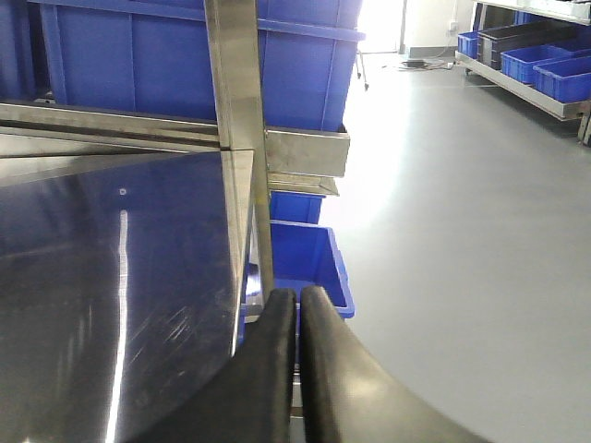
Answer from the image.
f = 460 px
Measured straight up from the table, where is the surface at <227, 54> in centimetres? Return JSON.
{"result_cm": 13}
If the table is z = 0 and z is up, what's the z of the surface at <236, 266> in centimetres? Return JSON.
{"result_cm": 0}
